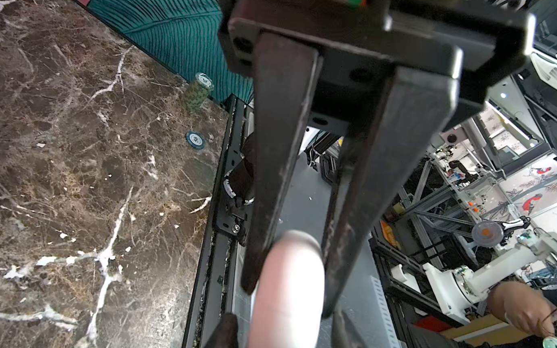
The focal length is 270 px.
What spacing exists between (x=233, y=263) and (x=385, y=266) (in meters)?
0.546

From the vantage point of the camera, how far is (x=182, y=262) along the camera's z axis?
0.376m

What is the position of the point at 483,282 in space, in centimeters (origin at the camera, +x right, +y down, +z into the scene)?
(58.9, 29.2, 78.0)

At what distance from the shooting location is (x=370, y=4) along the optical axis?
0.082 m

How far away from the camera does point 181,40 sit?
64.6cm

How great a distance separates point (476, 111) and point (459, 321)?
100.4 cm

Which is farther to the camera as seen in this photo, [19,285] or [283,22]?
[19,285]

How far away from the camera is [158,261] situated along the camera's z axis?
0.354 m

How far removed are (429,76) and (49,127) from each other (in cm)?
43.8

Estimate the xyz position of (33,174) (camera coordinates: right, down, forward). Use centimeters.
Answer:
(-27.8, 0.0, 31.2)

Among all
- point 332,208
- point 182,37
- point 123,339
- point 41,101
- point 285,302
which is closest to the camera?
point 285,302

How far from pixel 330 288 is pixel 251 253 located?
28 millimetres

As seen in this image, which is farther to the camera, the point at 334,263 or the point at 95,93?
the point at 95,93

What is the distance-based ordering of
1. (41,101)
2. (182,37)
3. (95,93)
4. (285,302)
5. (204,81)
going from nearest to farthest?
1. (285,302)
2. (41,101)
3. (95,93)
4. (204,81)
5. (182,37)

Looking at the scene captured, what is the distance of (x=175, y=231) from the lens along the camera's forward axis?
0.394 meters

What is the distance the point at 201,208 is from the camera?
45.1cm

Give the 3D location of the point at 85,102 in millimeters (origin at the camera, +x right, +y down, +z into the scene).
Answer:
(-290, -101, 411)

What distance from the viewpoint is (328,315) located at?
9.2cm

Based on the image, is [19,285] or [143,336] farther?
[143,336]

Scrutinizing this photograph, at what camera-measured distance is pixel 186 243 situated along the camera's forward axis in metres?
0.395

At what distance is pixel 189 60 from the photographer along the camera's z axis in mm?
675

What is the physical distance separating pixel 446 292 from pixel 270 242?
973 millimetres

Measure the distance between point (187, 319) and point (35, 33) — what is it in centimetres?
45.7
